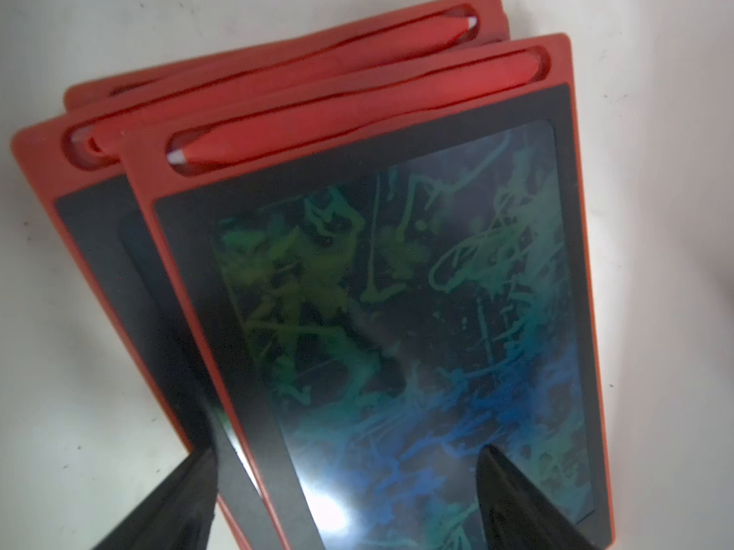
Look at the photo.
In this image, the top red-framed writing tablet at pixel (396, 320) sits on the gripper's right.
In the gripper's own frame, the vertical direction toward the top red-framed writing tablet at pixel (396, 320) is up.
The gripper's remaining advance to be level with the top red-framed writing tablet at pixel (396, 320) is 27 millimetres.
